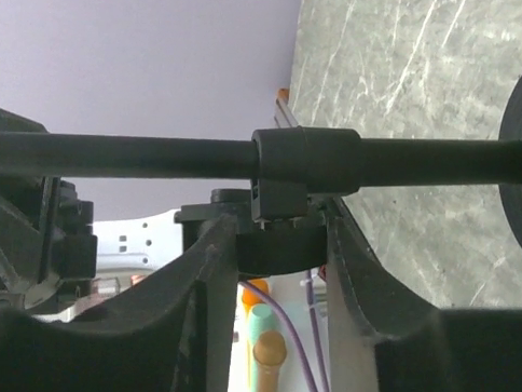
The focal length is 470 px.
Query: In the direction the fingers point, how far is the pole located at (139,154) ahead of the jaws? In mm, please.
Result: 9mm
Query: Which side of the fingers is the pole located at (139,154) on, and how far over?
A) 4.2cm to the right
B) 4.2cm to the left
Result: B
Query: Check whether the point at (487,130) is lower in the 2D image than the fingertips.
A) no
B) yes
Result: A
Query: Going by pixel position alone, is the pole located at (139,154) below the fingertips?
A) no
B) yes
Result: A
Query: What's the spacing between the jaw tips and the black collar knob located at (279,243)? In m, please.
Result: 0.011m
